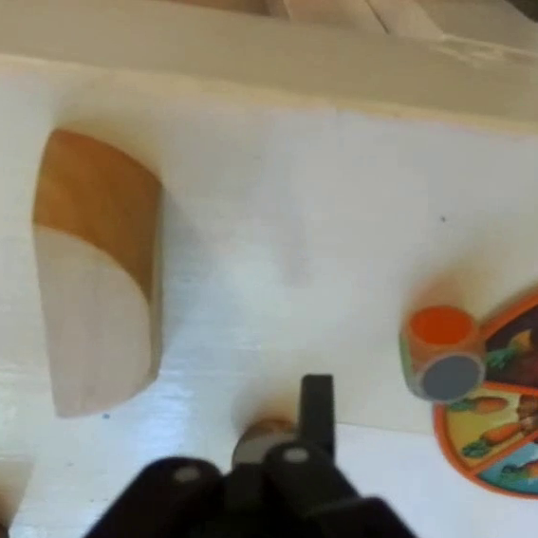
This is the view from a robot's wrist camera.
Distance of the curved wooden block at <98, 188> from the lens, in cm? approximately 14.6 centimetres
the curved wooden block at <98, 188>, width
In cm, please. approximately 2.5 centimetres
